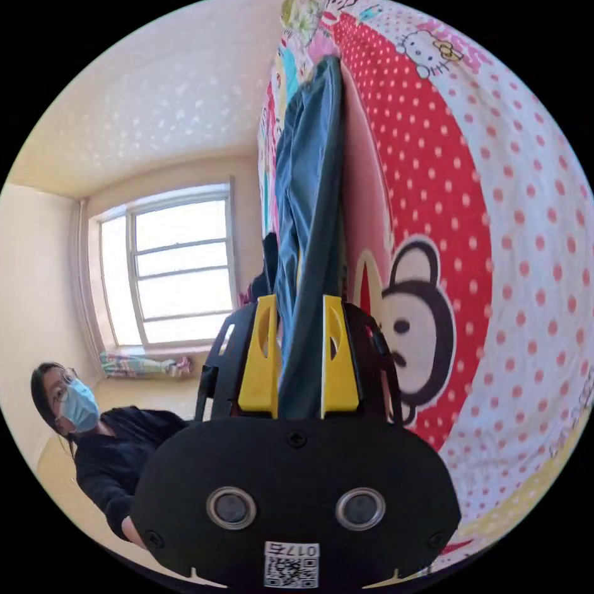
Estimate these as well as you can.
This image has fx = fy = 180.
Q1. From the camera, how far is the point at <180, 375>?
a) 1.0 metres
b) 1.6 metres
c) 0.7 metres
A1. b)

Q2. is the point at <183, 325> nearer to camera compared to the point at <388, 273>
a) Yes
b) No
A2. b)

Q3. Could you check if the point at <403, 359> is closer to the camera than 0.3 metres?
a) No
b) Yes
A3. b)

Q4. Depth order question: does the point at <175, 169> come after the point at <172, 308> going away from the camera?
a) No
b) Yes
A4. a)

Q5. Is the point at <206, 309> out past 3 metres from the camera?
a) Yes
b) No
A5. b)

